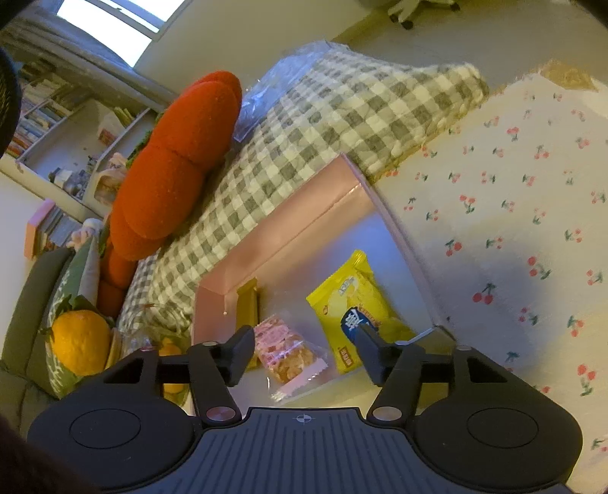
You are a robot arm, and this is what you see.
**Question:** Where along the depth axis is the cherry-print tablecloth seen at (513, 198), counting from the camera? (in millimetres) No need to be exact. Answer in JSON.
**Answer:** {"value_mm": 167}

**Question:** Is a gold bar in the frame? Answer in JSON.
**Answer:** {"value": true}

